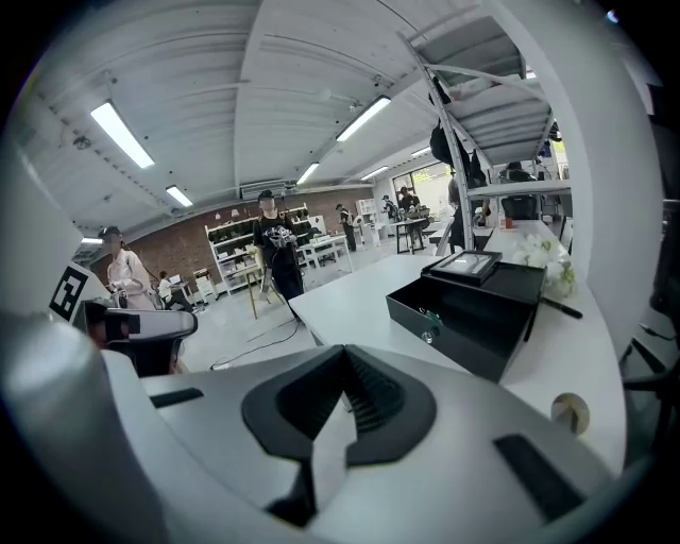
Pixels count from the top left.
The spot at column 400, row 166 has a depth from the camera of 4.43 meters.
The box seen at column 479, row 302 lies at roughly 0.24 meters from the camera.
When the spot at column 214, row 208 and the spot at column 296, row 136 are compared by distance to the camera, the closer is the spot at column 296, row 136.
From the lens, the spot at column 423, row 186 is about 4.20 meters away.
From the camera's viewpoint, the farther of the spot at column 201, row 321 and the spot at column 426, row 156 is the spot at column 426, row 156.
